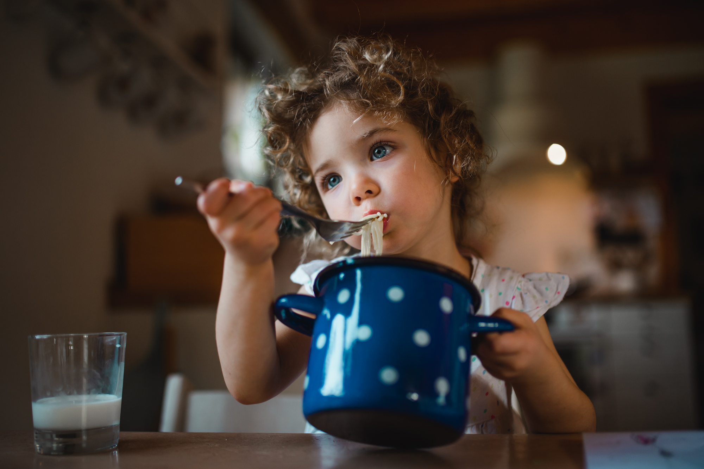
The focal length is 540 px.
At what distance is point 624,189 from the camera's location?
4242 millimetres

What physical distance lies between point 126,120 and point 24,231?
0.66 m

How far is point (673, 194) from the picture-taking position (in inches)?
222

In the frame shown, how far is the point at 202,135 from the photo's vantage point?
247cm

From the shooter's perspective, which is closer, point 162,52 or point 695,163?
point 162,52

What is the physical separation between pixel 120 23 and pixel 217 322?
1231 millimetres

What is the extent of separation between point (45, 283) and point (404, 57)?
44.3 inches

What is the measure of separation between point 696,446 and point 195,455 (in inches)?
15.1

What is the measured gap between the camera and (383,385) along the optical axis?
0.35 metres

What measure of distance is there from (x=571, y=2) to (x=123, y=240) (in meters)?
3.91

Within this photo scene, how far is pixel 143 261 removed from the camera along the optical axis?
5.64 ft

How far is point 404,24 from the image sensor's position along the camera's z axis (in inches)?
182

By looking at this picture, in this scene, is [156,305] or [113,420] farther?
[156,305]

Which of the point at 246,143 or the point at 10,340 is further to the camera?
the point at 246,143

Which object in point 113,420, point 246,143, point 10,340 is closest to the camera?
point 113,420

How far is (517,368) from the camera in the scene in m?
0.44

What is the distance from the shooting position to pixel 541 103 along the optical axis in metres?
4.29

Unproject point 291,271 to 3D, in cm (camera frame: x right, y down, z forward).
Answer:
(-17, 11, 152)

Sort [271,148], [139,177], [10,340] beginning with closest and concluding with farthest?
1. [271,148]
2. [10,340]
3. [139,177]

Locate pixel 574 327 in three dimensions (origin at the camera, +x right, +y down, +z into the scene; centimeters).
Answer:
(140, 59, 338)

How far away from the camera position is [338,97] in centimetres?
73

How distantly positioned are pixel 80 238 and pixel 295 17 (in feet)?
8.47

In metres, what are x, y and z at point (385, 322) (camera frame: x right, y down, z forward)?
(0.02, 0.06, 0.37)
